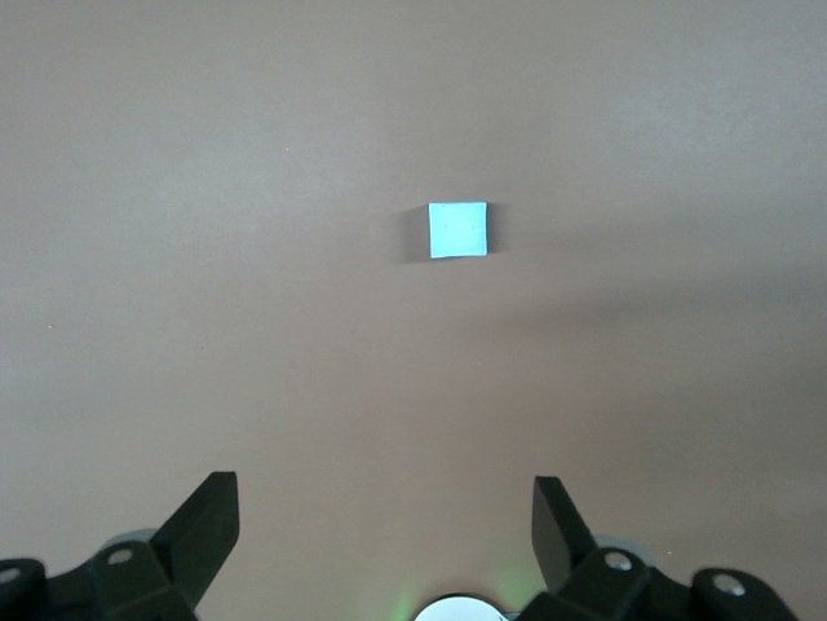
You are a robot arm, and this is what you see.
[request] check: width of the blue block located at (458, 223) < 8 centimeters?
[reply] yes
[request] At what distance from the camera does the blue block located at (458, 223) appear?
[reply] 0.554 meters
